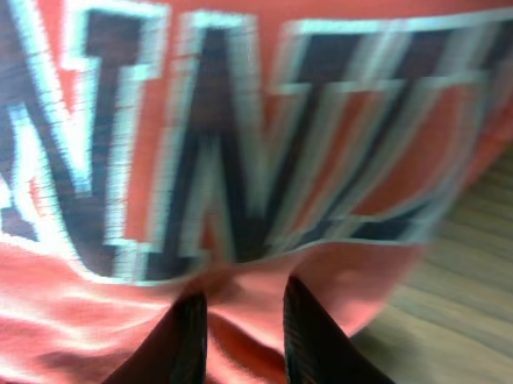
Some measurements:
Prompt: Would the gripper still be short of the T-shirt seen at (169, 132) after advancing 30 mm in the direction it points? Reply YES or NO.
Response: NO

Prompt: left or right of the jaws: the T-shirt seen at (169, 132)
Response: Left

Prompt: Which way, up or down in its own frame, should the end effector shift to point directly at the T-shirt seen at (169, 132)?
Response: Up

